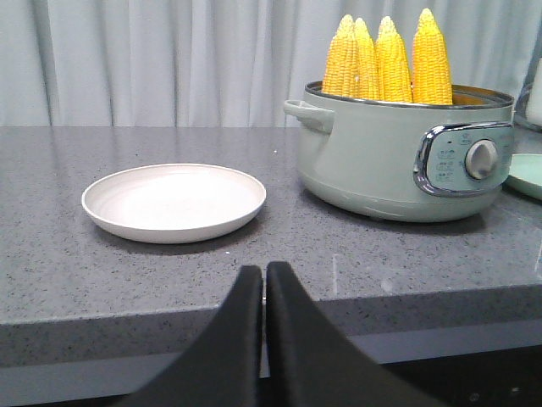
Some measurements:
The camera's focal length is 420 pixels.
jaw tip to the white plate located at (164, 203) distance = 38 centimeters.
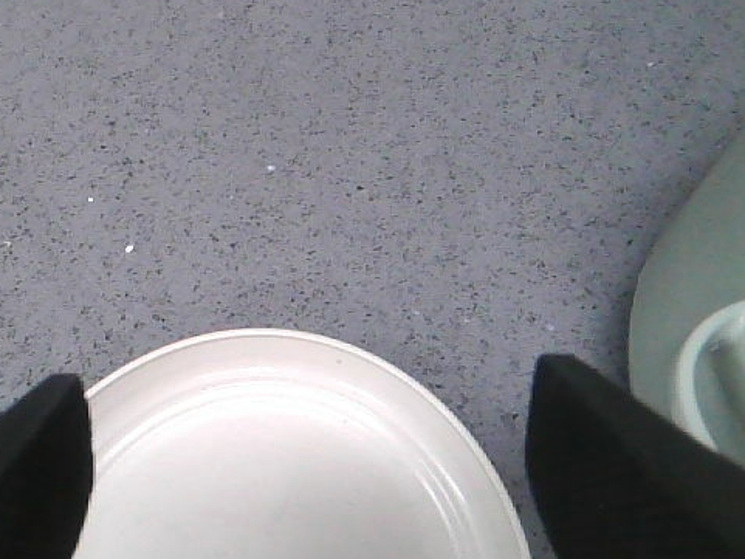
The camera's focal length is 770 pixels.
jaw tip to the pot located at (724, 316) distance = 15 centimeters.
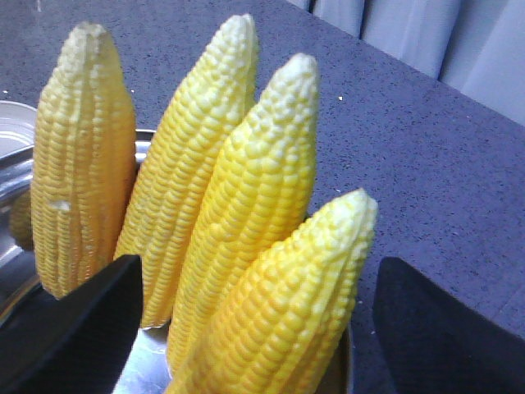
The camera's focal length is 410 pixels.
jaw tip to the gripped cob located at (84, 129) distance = 11 centimeters.
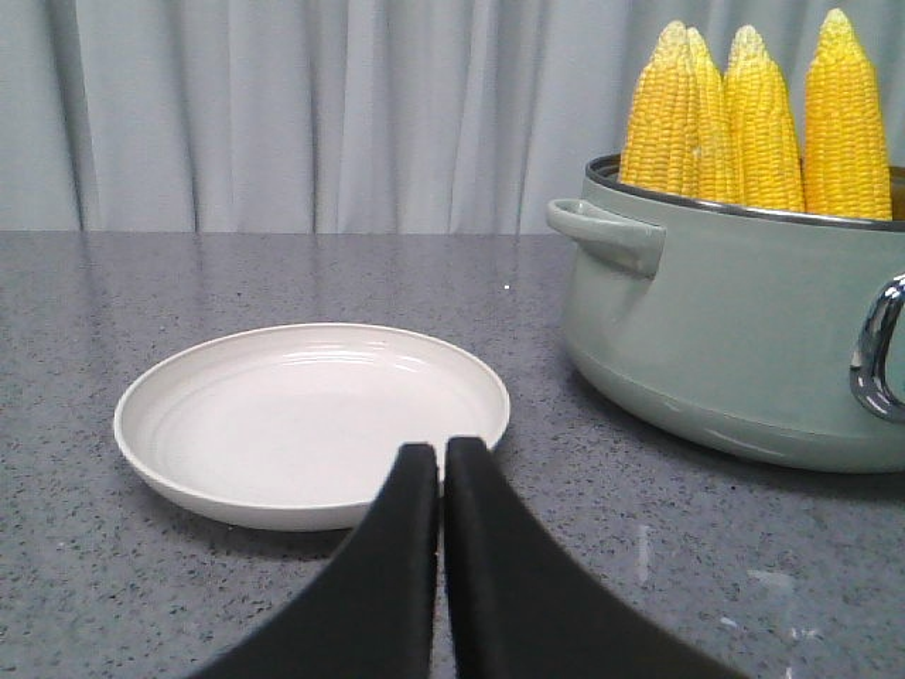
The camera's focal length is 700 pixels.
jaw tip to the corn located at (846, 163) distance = 42 centimeters.
